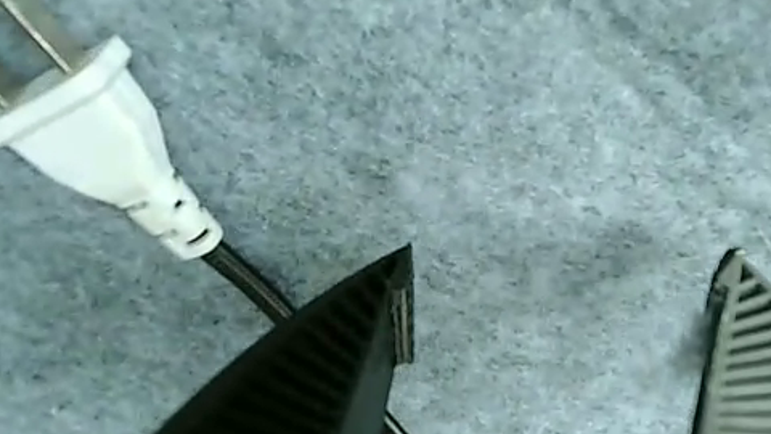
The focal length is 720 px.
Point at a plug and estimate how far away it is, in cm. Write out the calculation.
Position in the image: (79, 121)
Endpoints: (51, 179), (128, 47)
Apparent span = sqrt((128 - 51)**2 + (179 - 47)**2) = 153 px
Real span ~ 2.4 cm
Depth = focal length * real span / apparent span = 720 * 2.4 / 153 = 11.3 cm
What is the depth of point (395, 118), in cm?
12.0
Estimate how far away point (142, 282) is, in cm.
14.4
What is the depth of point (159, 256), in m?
0.140
